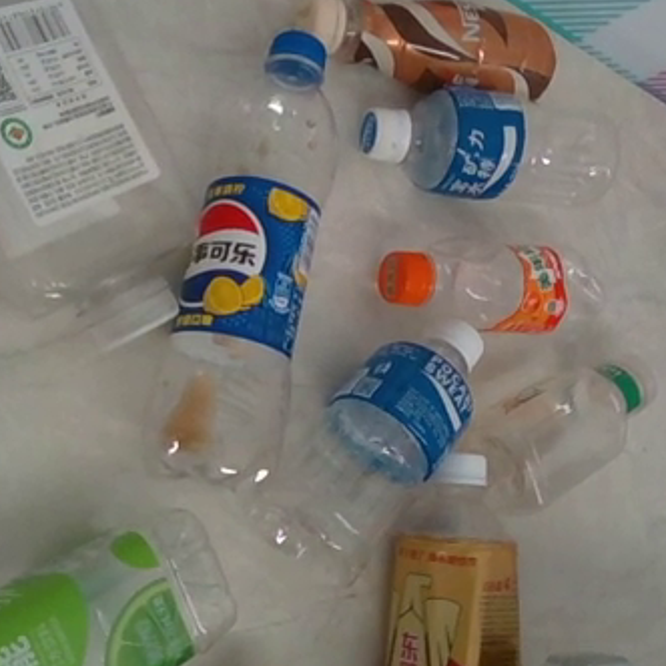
What is the distance between the camera and the white round cap seen at (388, 129)? Round it.
=> Approx. 45 cm.
Compared to 5.6 cm, is the orange cap seen at (406, 275) wider? True or false?
=> False.
Tell me if the white round cap seen at (388, 129) would slide into a 6 cm opening without touching the sides. True or false?
=> True.
How far is the orange cap seen at (406, 275) away from the white round cap seen at (388, 129)? Round it.
=> Approx. 9 cm.
